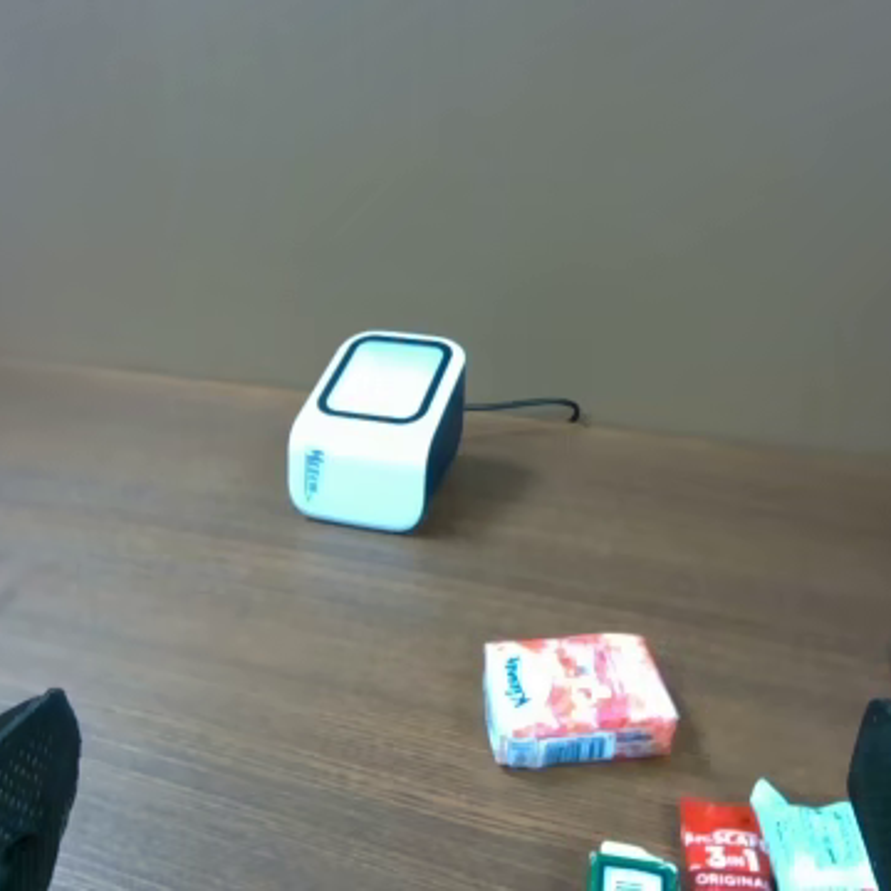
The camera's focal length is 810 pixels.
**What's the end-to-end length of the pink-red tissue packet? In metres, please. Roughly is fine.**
The longest visible dimension of the pink-red tissue packet is 0.07 m.

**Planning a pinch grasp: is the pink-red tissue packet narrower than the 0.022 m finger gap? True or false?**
False

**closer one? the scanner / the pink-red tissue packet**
Between the scanner and the pink-red tissue packet, the lens is nearest to the pink-red tissue packet.

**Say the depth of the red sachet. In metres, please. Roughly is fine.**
The depth of the red sachet is 0.29 m.

